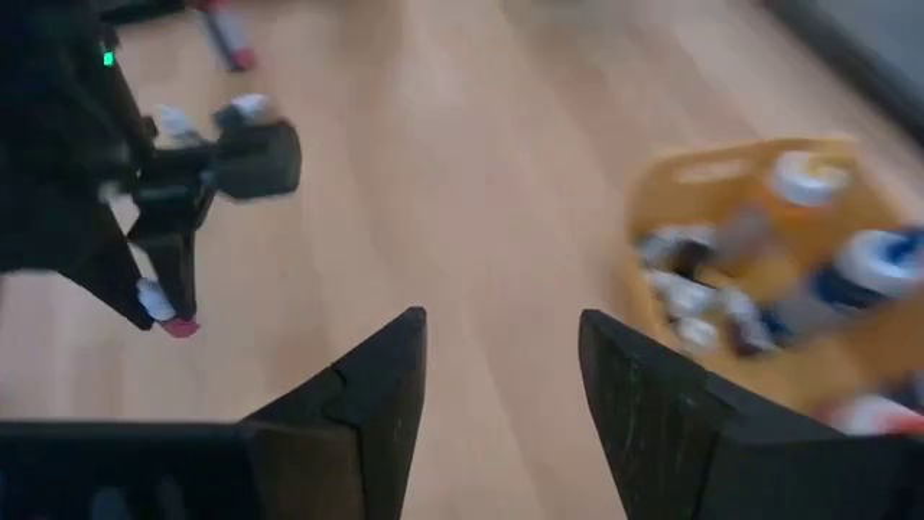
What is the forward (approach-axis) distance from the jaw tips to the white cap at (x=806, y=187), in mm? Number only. 149
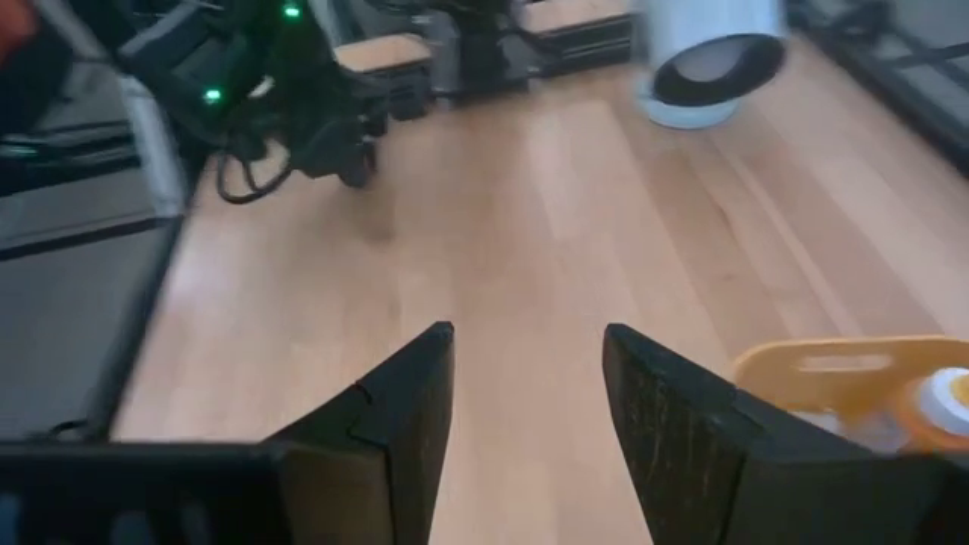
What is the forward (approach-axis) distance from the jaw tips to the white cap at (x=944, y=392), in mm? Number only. 88
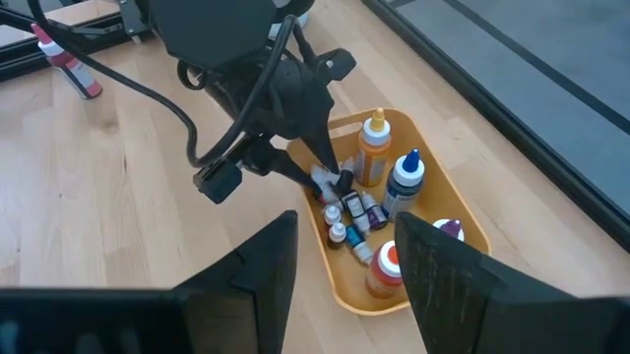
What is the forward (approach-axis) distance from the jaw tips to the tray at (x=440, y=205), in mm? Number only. 208
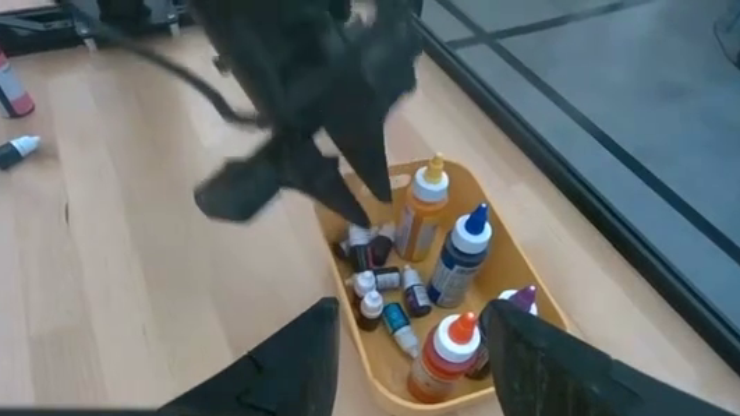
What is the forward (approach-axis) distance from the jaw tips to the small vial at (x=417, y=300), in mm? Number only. 249
